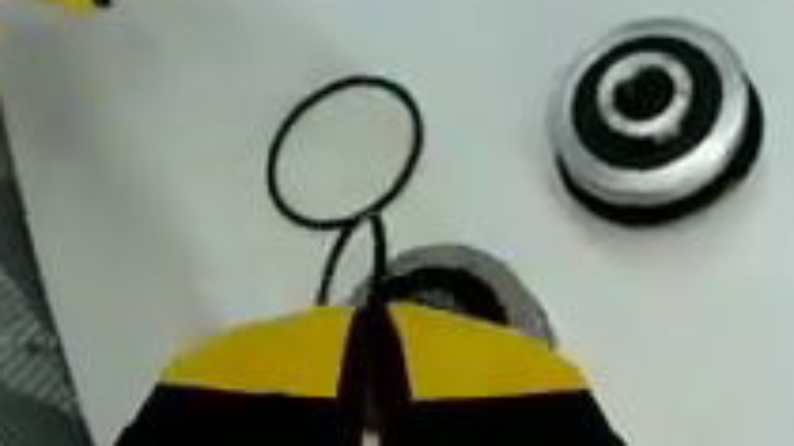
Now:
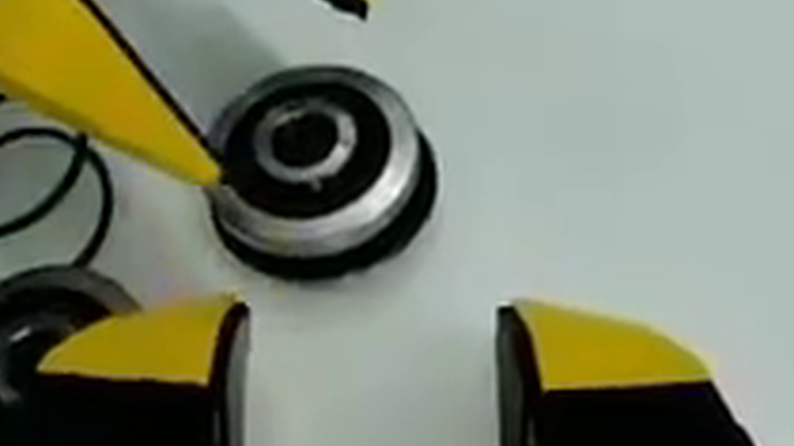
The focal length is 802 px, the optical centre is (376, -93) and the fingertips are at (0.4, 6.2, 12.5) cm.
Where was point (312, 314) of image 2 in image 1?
[659, 261]
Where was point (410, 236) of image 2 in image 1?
[741, 177]
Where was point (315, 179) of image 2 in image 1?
[657, 131]
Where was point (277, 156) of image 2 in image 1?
[621, 111]
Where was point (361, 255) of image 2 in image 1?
[699, 198]
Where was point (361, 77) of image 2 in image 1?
[686, 27]
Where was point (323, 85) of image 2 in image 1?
[655, 38]
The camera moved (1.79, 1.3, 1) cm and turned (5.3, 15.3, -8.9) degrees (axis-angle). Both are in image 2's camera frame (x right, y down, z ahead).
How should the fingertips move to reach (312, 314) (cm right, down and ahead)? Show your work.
Same point in image 1: (659, 261)
Lens distortion: too large to triangulate
Depth by eye ≈ 13.4 cm
Right of the camera ≈ -1.2 cm
Down from the camera ≈ 7.5 cm
Offset = (right, down, depth) - fingertips = (-1.2, 7.5, 13.4) - (0.4, 6.2, 12.5) = (-1.6, 1.3, 0.9) cm
If I closed now, would that point be between the fingertips? maybe
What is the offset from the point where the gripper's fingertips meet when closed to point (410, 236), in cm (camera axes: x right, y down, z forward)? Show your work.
Same point in image 1: (741, 177)
Lens distortion: too large to triangulate
Depth by eye ≈ 13.7 cm
Right of the camera ≈ 0.6 cm
Down from the camera ≈ 6.0 cm
Offset = (right, down, depth) - fingertips = (0.6, 6.0, 13.7) - (0.4, 6.2, 12.5) = (0.2, -0.2, 1.2) cm
If I closed now, would that point be between the fingertips? maybe
